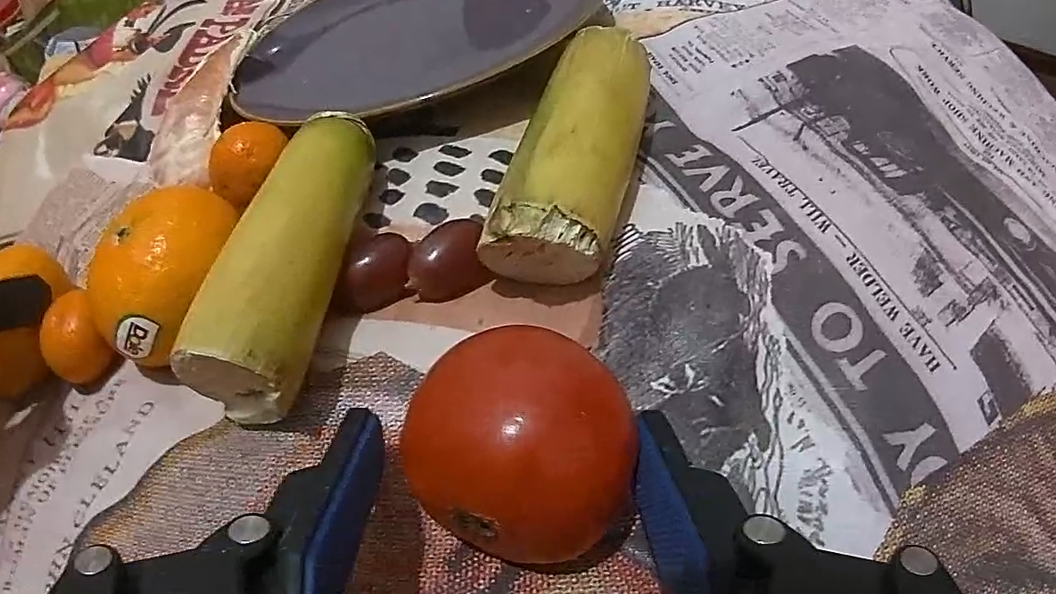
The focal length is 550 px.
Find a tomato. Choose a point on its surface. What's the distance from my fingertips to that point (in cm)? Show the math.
Where the fingertips would meet: pixel (506, 441), depth: about 12.9 cm
Tomato: pixel (519, 433), depth: about 9.6 cm
Forward = object depth - fingertip depth = 9.6 - 12.9 = -3.3 cm
Right of the fingertips: about 0.2 cm
Down from the fingertips: about -1.1 cm
Total distance = sqrt(forward^2 + right^2 + down^2) = sqrt((-3.3)^2 + 0.2^2 + (-1.1)^2) = 3.5 cm
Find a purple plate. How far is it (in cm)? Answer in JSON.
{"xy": [435, 26], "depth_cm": 26.6}
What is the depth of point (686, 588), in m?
0.073
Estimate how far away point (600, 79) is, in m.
0.173
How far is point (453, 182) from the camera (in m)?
0.190
